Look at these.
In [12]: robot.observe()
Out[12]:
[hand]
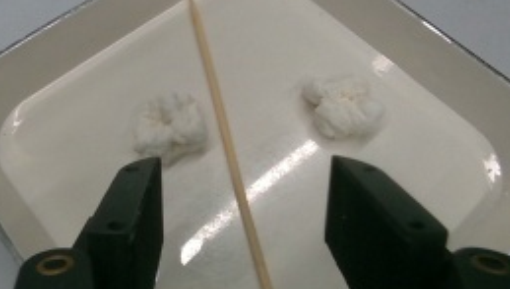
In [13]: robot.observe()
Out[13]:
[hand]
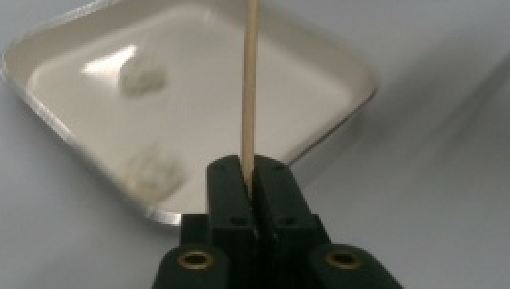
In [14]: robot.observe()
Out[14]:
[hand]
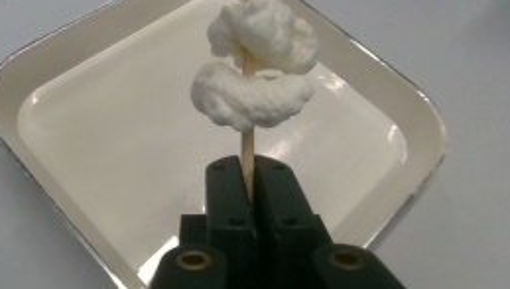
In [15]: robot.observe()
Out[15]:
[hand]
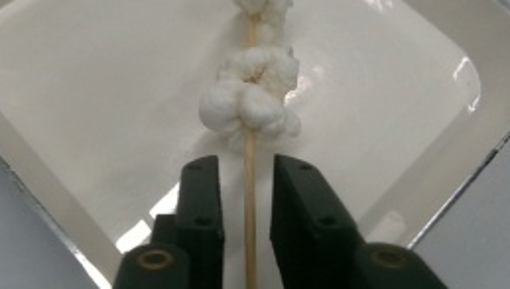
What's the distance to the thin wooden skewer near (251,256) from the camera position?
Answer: About 10.2 cm
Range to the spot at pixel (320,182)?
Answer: About 8.7 cm
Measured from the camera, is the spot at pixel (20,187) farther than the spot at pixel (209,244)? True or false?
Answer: True
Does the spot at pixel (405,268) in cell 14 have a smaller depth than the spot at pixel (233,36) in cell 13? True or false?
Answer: True
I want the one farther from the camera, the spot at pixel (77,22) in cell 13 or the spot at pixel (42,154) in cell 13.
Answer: The spot at pixel (77,22) in cell 13
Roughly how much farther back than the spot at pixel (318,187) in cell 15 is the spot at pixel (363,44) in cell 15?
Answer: About 7.3 cm
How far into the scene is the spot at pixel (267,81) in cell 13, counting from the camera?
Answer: About 24.1 cm
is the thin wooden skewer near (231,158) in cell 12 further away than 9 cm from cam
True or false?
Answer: True
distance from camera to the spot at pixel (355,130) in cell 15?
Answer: About 14.3 cm
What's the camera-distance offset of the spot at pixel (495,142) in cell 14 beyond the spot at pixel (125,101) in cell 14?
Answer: About 3.5 cm
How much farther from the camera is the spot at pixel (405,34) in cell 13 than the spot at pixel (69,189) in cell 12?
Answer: 17.1 cm
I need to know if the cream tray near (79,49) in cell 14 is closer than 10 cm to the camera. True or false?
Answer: False
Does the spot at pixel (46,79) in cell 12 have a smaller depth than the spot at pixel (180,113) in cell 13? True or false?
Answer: True
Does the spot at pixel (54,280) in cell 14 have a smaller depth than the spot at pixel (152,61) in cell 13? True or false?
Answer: True
